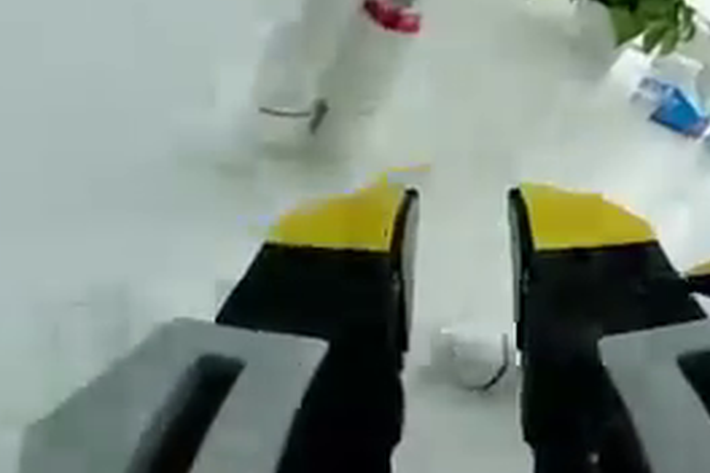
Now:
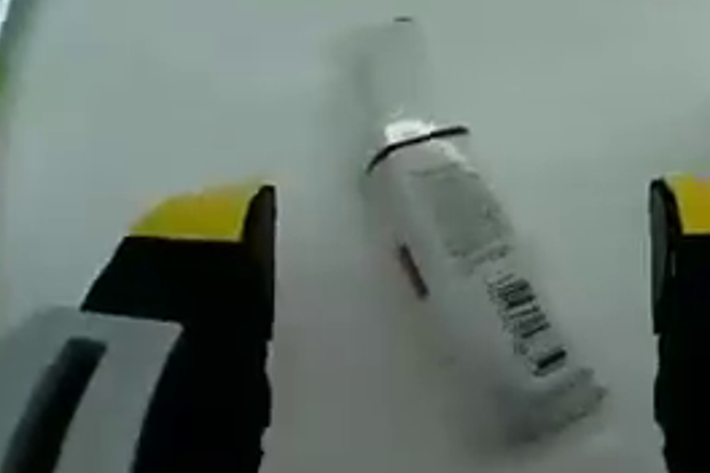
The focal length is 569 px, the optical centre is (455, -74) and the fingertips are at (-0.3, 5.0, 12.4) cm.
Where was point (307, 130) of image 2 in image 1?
[76, 354]
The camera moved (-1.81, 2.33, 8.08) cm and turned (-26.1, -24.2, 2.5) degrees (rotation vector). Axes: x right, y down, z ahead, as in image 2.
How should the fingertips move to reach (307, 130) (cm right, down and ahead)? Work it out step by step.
Same point in image 1: (76, 354)
Lens distortion: too large to triangulate
Depth ≈ 16.0 cm
Right of the camera ≈ -4.5 cm
Down from the camera ≈ 6.1 cm
Offset = (right, down, depth) − fingertips = (-4.5, 6.1, 16.0) − (-0.3, 5.0, 12.4) = (-4.2, 1.1, 3.6) cm
Would closing now pinch that exact spot? no
